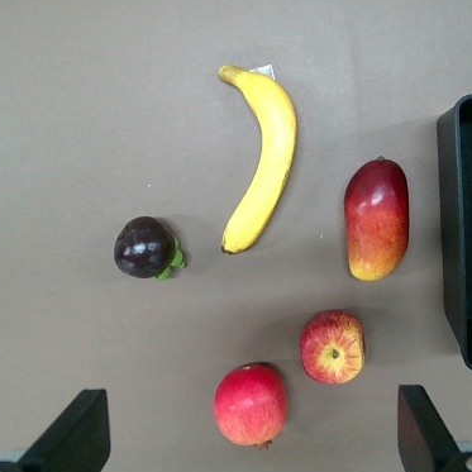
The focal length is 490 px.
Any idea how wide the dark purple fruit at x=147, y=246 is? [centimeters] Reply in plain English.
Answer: The dark purple fruit at x=147, y=246 is approximately 6.2 centimeters in width.
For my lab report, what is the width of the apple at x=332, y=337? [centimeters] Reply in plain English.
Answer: To fit around the apple at x=332, y=337, the fingers should spread 6.2 centimeters.
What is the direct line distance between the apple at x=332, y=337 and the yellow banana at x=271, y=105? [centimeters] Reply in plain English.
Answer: The vector from the apple at x=332, y=337 to the yellow banana at x=271, y=105 has a length of 23.2 centimeters.
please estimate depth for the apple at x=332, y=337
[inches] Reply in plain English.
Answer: Looking through the camera, the apple at x=332, y=337 is about 18.7 inches away.
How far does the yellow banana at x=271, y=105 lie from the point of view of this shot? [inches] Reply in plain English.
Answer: The range from the camera to the yellow banana at x=271, y=105 is 18.7 inches.
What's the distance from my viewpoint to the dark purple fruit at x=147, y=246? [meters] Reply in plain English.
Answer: The camera sees the dark purple fruit at x=147, y=246 at a depth of 0.475 meters.
